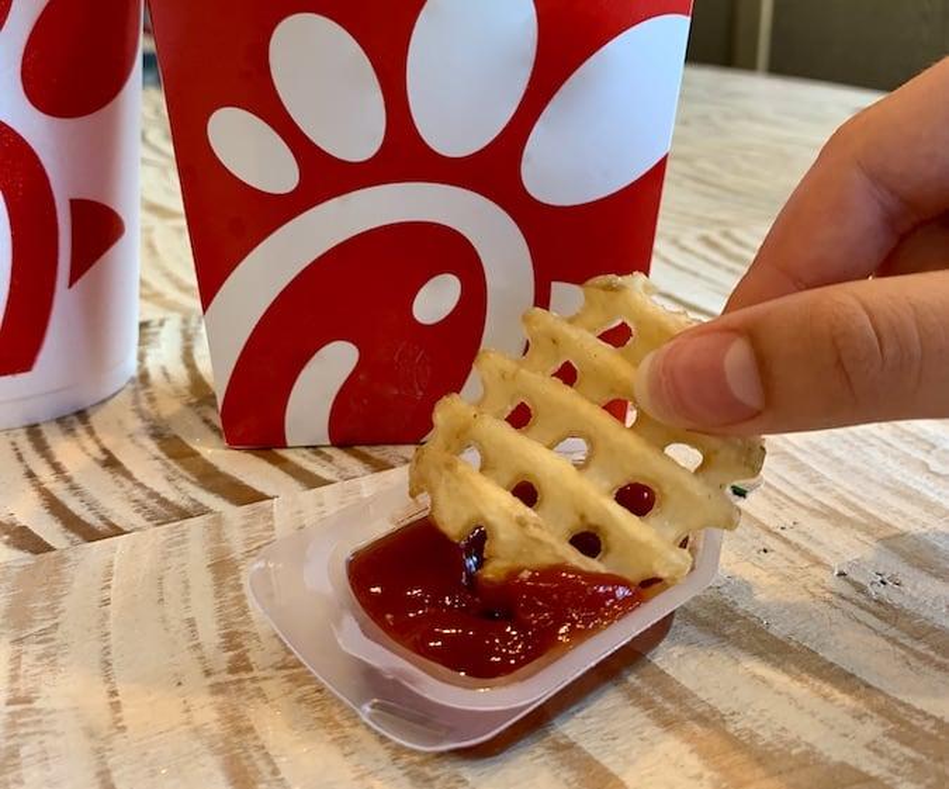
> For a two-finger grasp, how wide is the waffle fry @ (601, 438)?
4.7 cm.
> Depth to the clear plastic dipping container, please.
21.8 cm.
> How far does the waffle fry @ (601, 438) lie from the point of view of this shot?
22.9 cm.
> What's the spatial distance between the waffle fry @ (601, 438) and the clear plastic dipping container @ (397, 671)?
4.2 cm.
